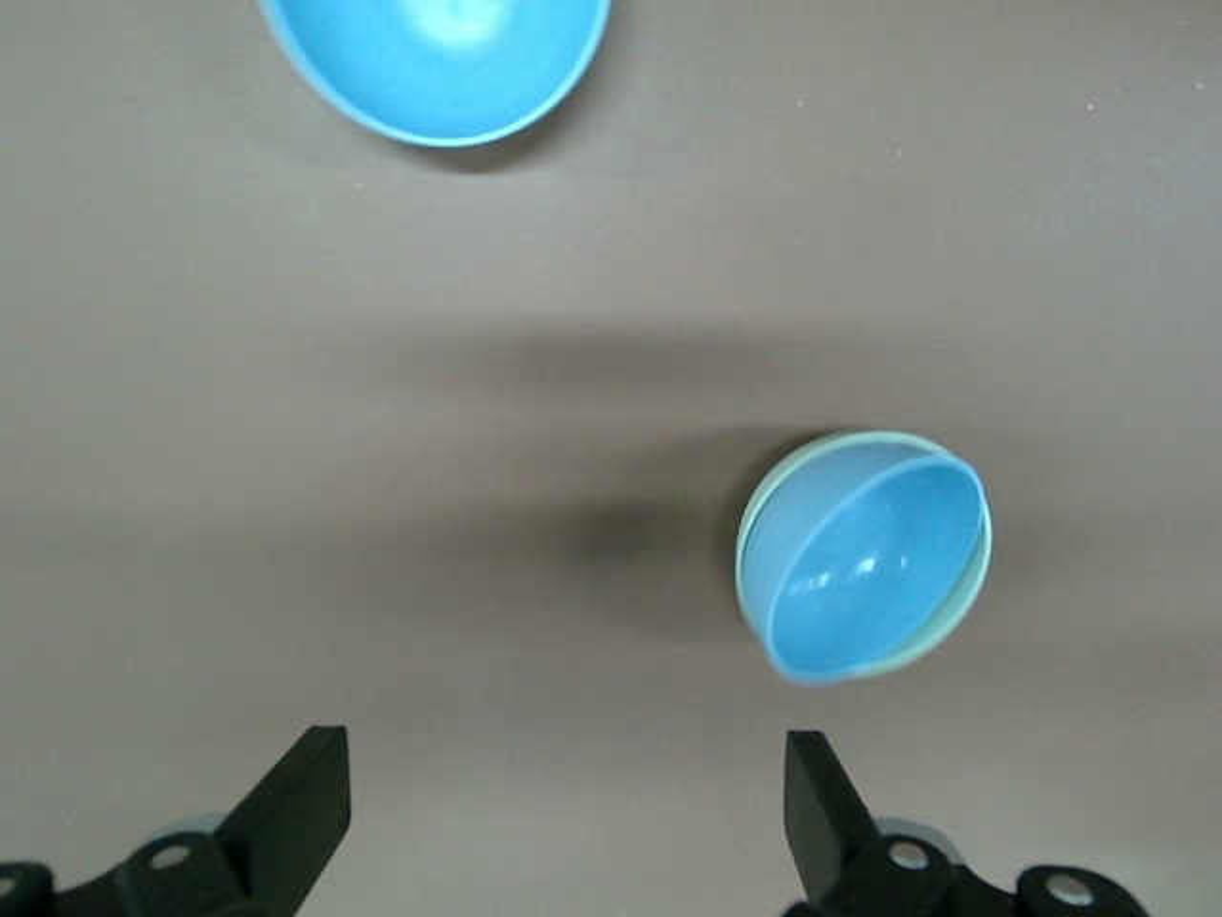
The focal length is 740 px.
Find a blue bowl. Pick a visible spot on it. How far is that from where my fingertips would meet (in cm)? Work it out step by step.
Where the fingertips would meet: at (570, 746), depth ≈ 16.4 cm
Blue bowl: at (426, 71), depth ≈ 32.9 cm
Forward = object depth - fingertip depth = 32.9 - 16.4 = 16.5 cm
Right of the fingertips ≈ -7.5 cm
Down from the fingertips ≈ -23.9 cm
Distance = √(forward² + right² + down²) = √(16.5² + (-7.5)² + (-23.9)²) = 30.0 cm
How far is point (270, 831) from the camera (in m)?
0.117
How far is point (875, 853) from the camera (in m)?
0.106
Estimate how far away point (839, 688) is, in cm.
46.3
